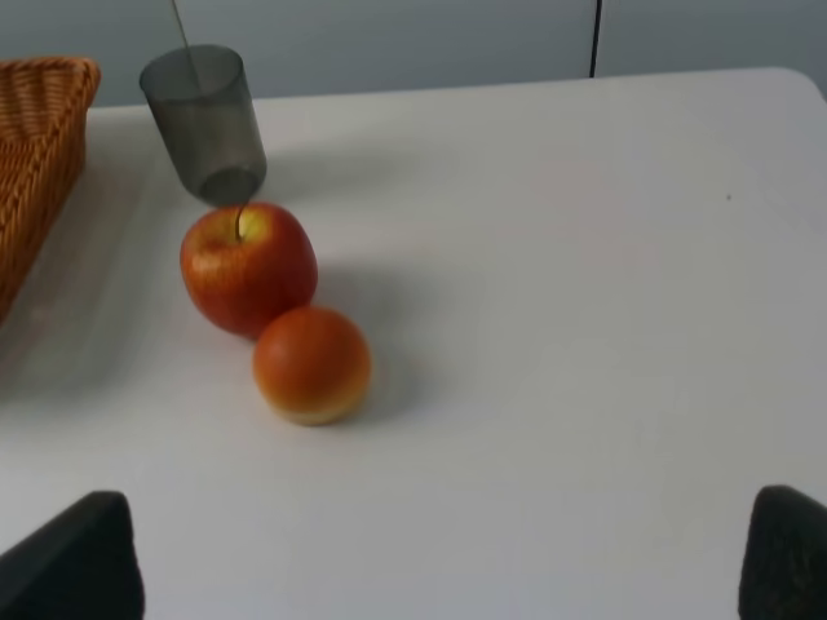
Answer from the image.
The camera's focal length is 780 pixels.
### Which side of the image has the red apple in it, left or right?
left

### Dragging the red apple to the right in the image: away from the centre or toward the centre?
toward the centre

